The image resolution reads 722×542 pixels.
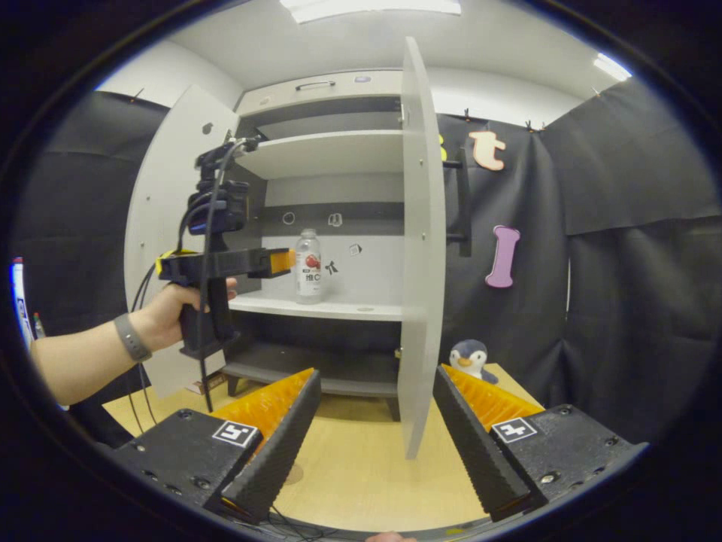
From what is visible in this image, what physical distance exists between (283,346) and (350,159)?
2.296 feet

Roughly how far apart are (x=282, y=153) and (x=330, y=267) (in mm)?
424

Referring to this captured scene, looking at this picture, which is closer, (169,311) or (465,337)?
(169,311)

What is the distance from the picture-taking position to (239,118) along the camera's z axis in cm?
50.5

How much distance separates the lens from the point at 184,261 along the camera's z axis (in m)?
0.167

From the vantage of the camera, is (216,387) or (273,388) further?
(216,387)

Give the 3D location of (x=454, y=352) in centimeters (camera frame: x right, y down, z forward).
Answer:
(26.0, 25.8, 60.3)

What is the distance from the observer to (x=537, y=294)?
90.2 cm

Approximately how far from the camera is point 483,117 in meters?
0.943

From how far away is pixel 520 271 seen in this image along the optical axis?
918 mm

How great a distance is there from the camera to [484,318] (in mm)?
963

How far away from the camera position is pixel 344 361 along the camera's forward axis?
68.5cm

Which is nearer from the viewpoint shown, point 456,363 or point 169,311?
point 169,311

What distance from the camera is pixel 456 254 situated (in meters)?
0.971

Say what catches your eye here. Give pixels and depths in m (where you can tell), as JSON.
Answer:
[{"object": "bottle", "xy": [308, 266], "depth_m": 0.569}, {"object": "toy penguin", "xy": [473, 359], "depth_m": 0.558}, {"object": "wooden counter", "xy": [361, 467]}]

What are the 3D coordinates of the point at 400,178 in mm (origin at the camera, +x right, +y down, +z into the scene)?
(124, -338, 714)

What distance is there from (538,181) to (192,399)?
1708mm

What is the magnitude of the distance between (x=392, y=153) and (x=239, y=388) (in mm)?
889
